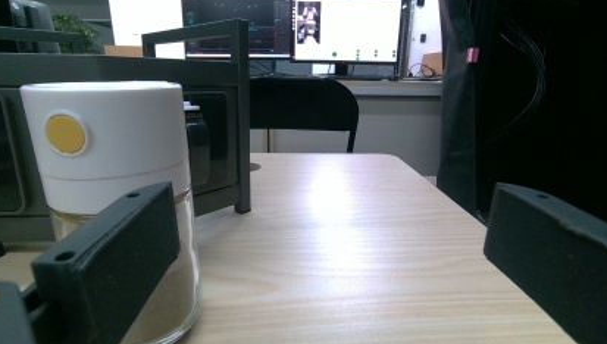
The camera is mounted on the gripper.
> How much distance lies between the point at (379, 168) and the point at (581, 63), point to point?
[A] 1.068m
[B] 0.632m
A
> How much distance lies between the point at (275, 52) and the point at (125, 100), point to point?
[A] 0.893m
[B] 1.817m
B
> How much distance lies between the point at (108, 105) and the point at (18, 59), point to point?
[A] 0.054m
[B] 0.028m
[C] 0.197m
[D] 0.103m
D
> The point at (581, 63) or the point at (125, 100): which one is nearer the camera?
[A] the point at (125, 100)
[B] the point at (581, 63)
A
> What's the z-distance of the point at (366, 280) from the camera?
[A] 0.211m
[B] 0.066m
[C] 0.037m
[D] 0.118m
A
